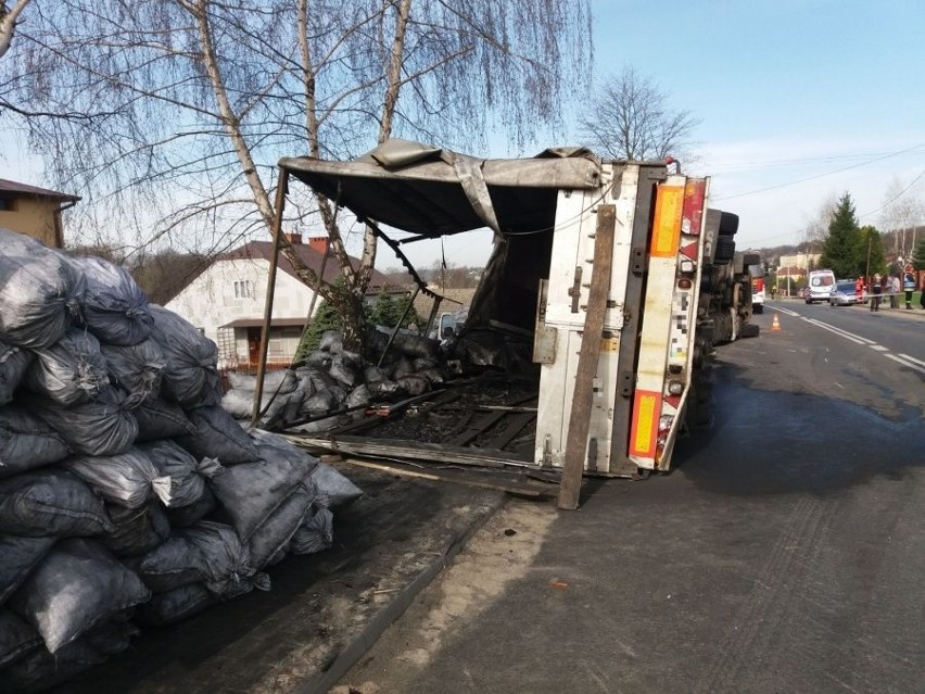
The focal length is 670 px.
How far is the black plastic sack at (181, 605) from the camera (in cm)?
305.1
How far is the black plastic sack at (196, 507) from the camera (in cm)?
325.7
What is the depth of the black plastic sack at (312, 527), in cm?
393.2
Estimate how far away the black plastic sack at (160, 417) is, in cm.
321.9
